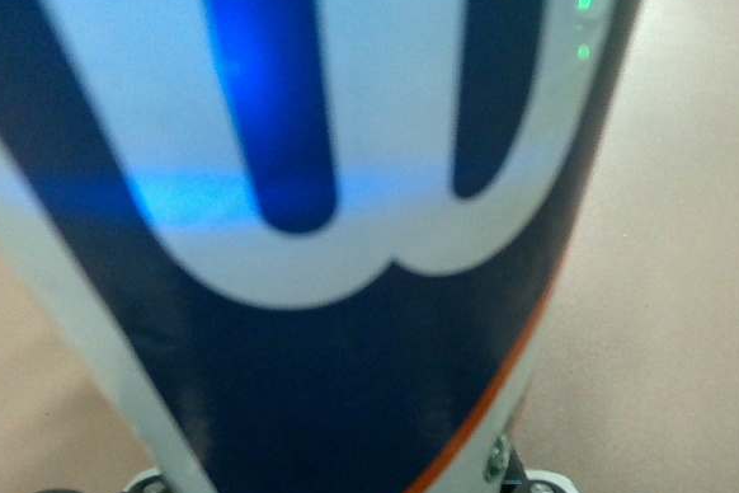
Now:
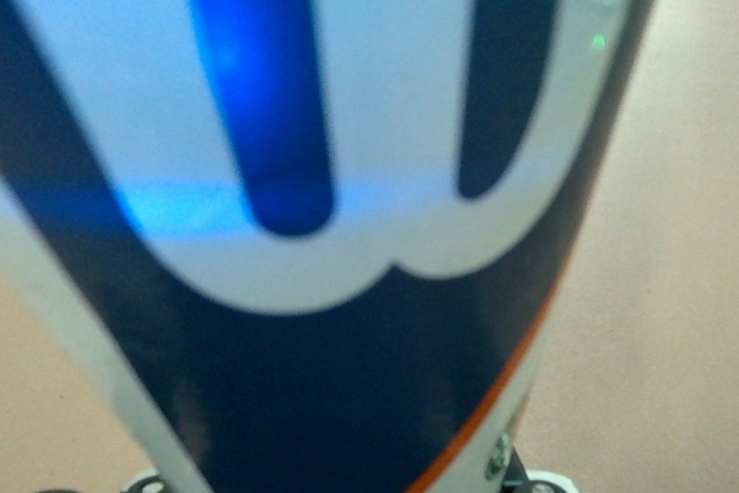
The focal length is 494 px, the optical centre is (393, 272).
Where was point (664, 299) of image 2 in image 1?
[662, 314]
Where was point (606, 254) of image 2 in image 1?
[603, 268]
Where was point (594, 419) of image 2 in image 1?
[590, 440]
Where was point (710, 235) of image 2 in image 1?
[709, 249]
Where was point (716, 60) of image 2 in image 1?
[717, 68]
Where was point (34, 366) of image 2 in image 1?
[22, 381]
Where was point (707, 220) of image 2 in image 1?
[707, 233]
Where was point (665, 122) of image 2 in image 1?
[665, 132]
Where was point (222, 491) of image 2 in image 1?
on the gripper
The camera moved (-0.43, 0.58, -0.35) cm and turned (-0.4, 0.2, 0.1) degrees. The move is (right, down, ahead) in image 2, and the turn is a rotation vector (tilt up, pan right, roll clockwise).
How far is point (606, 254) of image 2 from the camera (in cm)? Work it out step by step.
In image 1: (603, 268)
Lens distortion: small
With the camera's turn undone = (603, 268) rotated by (0.4, -0.2, -0.1) degrees = (601, 264)
Shift in y = 264 - 254 = 10 px
Pixels from centre = 264 - 272 = -8 px
Depth = (focal length * move down - pixels from centre * move ahead) / shift = (494 * 0.58 - (-8) * (-0.35)) / 10 = (286.52 - 2.8) / 10 = 283.72 / 10 = 28.4 cm
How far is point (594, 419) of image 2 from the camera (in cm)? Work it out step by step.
In image 1: (590, 440)
Lens distortion: small
With the camera's turn undone = (590, 440) rotated by (0.4, -0.2, -0.1) degrees = (588, 436)
Shift in y = 436 - 419 = 17 px
Pixels from centre = 436 - 272 = 164 px
Depth = (focal length * move down - pixels from centre * move ahead) / shift = (494 * 0.58 - 164 * (-0.35)) / 17 = (286.52 - (-57.4)) / 17 = 343.92 / 17 = 20.2 cm
